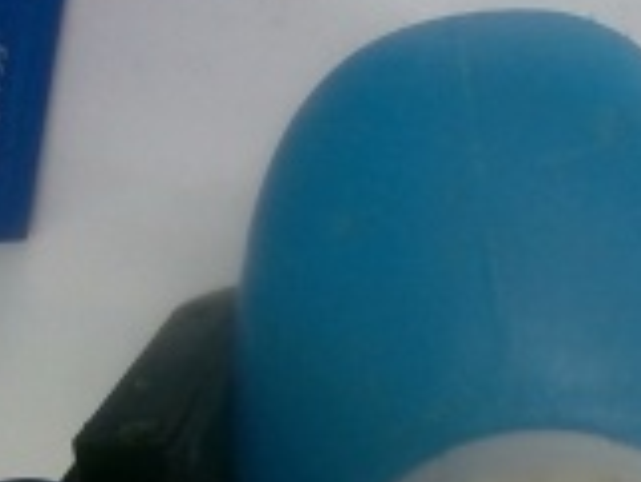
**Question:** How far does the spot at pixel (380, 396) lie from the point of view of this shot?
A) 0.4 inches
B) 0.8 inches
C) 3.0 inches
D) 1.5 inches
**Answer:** C

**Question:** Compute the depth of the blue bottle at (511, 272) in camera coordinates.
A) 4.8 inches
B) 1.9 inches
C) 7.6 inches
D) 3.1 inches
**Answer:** D

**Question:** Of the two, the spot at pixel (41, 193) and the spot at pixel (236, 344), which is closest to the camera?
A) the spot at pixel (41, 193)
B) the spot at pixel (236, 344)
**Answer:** B

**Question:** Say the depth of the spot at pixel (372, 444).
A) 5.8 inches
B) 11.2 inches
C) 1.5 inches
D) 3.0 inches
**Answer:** D

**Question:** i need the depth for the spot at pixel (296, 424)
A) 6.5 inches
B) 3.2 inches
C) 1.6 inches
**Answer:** B

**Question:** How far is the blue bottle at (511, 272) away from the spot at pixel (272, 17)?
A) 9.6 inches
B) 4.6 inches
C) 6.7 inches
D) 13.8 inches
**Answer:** C

